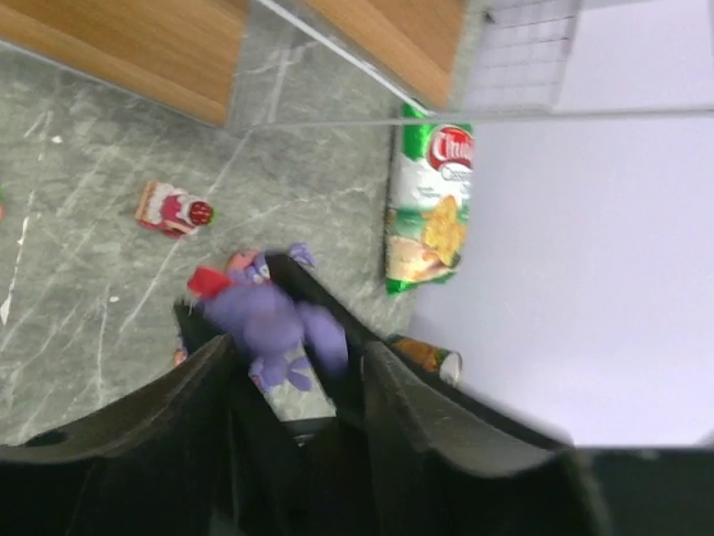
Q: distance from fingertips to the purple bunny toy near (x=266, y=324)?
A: About 1.6 cm
